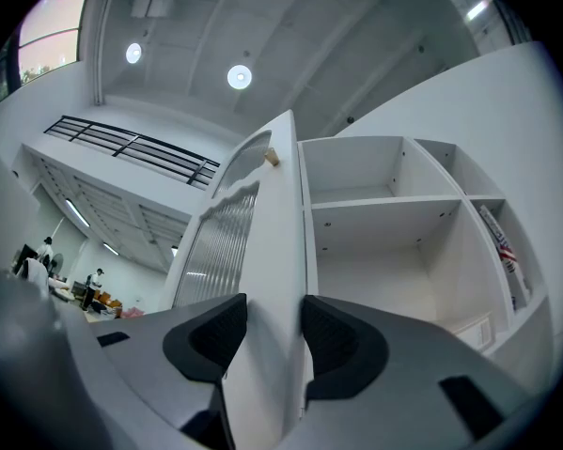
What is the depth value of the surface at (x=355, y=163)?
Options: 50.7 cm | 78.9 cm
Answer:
50.7 cm
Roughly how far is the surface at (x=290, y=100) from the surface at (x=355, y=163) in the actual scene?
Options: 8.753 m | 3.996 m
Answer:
3.996 m
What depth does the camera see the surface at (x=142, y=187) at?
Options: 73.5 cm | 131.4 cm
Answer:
131.4 cm
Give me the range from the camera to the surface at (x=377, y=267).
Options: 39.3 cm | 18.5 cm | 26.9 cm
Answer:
39.3 cm
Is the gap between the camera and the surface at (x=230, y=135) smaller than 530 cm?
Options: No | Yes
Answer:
Yes
